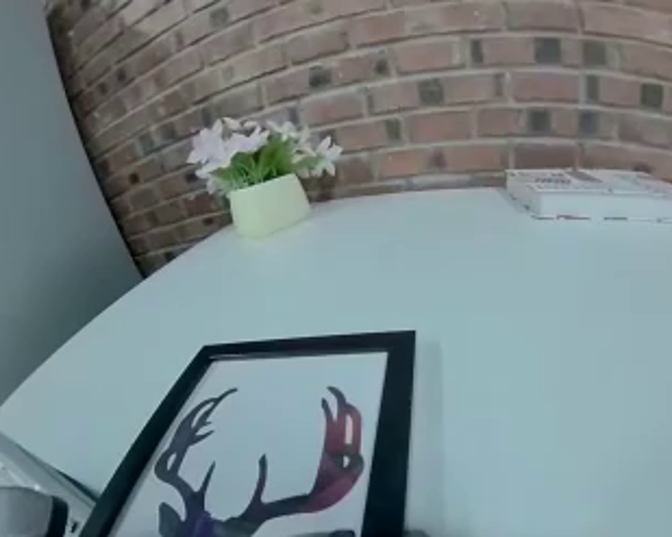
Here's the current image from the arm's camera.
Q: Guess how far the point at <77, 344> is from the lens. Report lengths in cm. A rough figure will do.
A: approximately 35 cm
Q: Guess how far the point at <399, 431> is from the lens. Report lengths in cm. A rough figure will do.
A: approximately 13 cm
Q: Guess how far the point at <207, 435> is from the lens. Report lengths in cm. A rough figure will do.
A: approximately 15 cm
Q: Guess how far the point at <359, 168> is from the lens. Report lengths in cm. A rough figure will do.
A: approximately 65 cm
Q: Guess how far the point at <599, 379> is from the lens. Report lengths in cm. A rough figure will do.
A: approximately 14 cm
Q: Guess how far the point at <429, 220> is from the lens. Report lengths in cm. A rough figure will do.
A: approximately 44 cm
